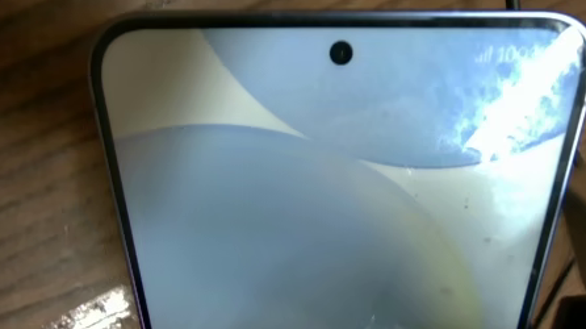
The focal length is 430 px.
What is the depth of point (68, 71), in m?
0.11
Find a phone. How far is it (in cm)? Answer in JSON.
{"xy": [338, 145], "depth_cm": 6.7}
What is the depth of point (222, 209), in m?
0.07
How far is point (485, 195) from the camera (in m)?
0.07
